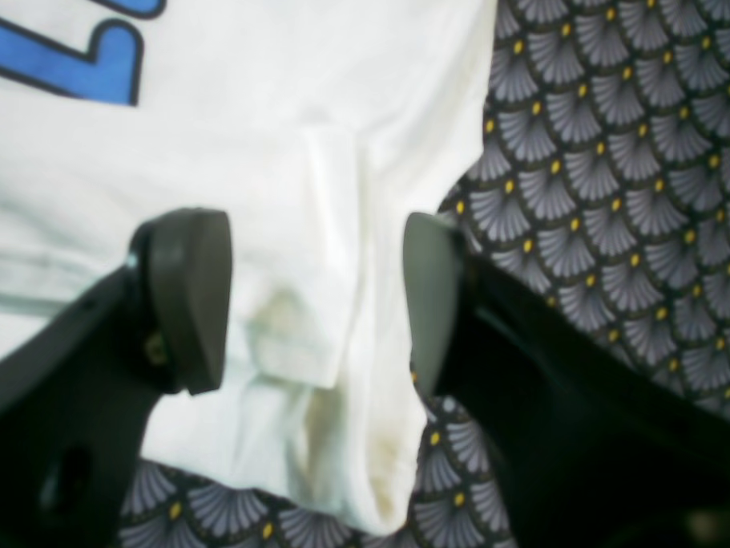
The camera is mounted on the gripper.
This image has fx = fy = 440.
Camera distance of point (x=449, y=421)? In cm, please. 20.3 cm
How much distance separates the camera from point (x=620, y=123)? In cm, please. 23.4 cm
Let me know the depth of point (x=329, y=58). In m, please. 0.181 m
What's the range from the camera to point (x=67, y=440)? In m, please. 0.060 m
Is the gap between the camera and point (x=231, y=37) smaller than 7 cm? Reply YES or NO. NO
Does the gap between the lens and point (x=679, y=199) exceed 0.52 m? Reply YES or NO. NO
